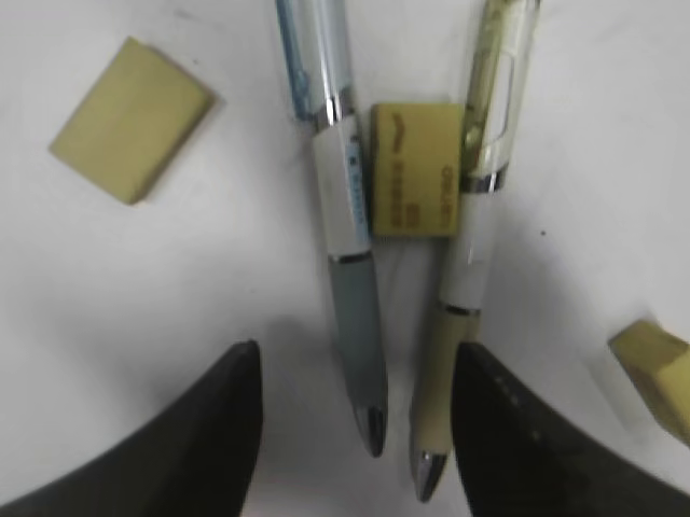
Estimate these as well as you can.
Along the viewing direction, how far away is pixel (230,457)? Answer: Pixel (230,457) sits about 3.7 inches away.
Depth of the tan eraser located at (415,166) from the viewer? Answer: It's roughly 5.3 inches from the lens.
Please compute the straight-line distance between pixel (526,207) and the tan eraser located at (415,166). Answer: Straight line: 1.4 inches.
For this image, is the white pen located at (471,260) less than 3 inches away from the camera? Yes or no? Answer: No.
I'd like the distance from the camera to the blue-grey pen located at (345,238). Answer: The blue-grey pen located at (345,238) sits about 5.4 inches away.
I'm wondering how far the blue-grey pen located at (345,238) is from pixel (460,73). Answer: 2.1 inches or so.
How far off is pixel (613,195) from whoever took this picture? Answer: About 5.9 inches.
